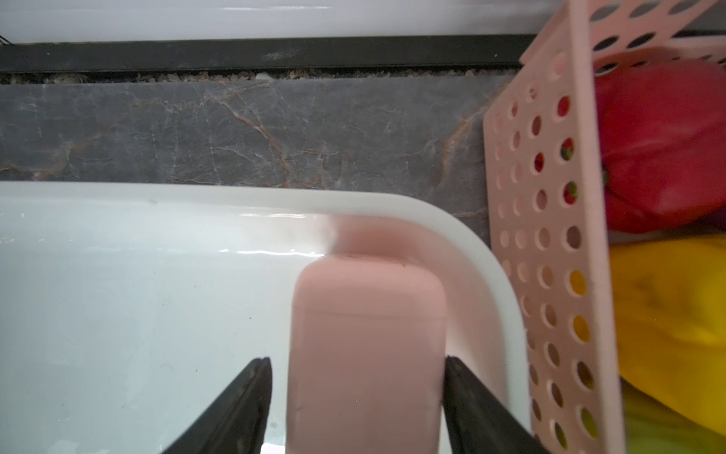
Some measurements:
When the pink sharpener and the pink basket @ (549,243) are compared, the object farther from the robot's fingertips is the pink basket.
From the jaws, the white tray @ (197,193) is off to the left as seen in the photo.
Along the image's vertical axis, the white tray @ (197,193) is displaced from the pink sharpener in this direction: up.
